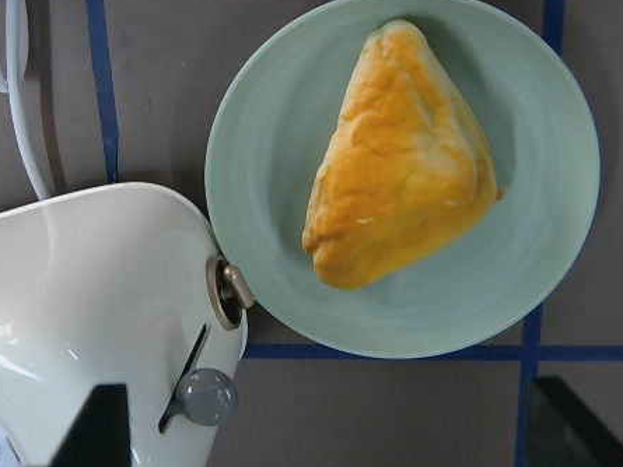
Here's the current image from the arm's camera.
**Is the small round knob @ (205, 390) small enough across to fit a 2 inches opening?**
Yes

